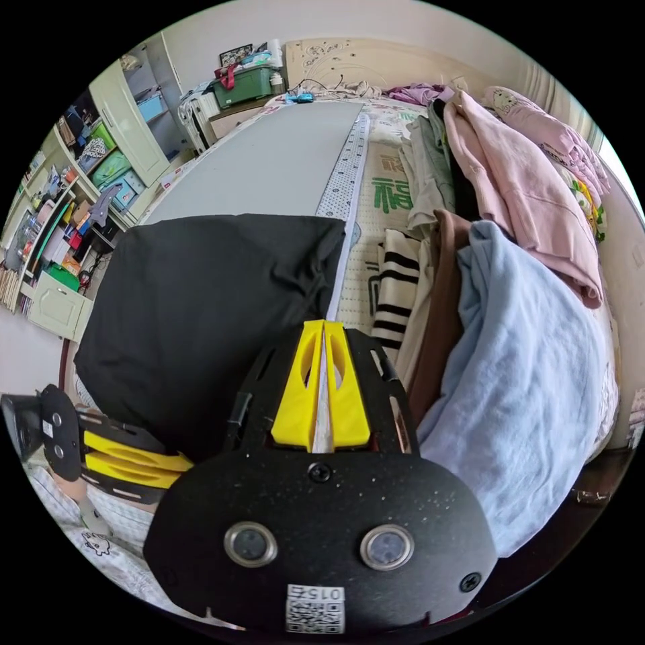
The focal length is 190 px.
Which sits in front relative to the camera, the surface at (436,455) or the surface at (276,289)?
surface at (436,455)

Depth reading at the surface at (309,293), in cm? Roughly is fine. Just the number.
18

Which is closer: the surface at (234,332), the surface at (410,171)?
surface at (234,332)

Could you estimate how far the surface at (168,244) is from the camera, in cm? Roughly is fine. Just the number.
20

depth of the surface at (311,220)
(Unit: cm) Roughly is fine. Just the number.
21

